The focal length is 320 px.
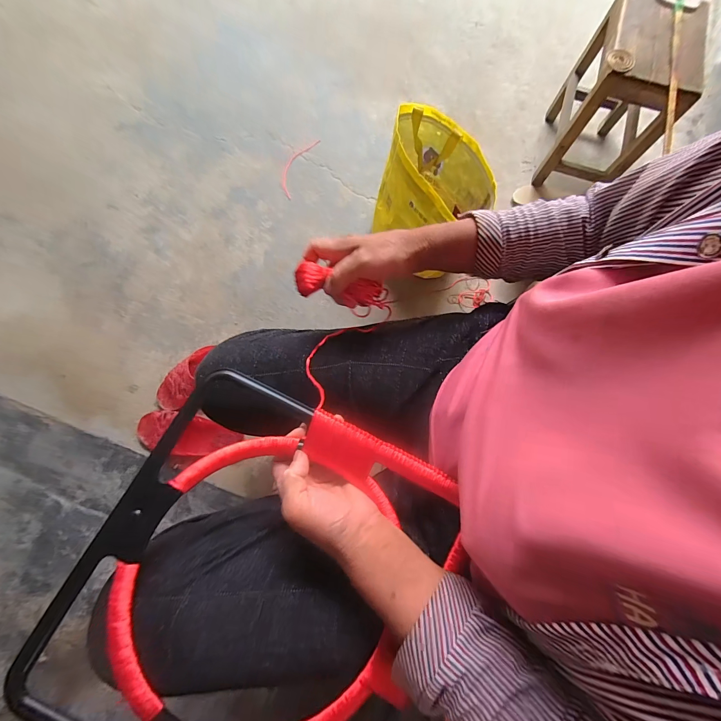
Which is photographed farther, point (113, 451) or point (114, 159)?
point (114, 159)

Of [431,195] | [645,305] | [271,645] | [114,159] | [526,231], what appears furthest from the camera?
[114,159]

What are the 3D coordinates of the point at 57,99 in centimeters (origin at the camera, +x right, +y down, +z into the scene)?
(-85.9, -74.0, 90.8)

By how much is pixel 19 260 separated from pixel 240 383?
89.5 cm

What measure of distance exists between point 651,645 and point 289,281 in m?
0.815

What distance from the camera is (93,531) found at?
0.726 meters

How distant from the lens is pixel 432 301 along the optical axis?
2.782 ft

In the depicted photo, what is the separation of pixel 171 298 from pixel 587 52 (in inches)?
46.94

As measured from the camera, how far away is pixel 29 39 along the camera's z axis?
95.6 cm

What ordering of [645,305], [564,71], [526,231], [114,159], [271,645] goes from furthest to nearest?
[564,71] > [114,159] > [526,231] > [271,645] > [645,305]

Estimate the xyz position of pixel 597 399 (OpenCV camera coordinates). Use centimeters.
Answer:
(15.9, 2.6, 21.5)

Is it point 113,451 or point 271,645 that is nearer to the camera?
point 271,645

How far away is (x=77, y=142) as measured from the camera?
879 mm

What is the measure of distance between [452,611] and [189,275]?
0.870 meters

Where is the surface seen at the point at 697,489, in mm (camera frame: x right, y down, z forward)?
(159, 61, 151)

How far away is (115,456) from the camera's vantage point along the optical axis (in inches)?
28.84

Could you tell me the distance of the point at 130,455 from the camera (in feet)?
2.385

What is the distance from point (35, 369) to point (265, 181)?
72.5cm

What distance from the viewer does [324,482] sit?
34.4 cm

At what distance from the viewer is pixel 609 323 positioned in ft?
0.717

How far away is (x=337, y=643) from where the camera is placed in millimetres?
291

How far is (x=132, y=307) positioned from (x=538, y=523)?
93.0 centimetres

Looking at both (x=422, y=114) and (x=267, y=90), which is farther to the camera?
(x=267, y=90)
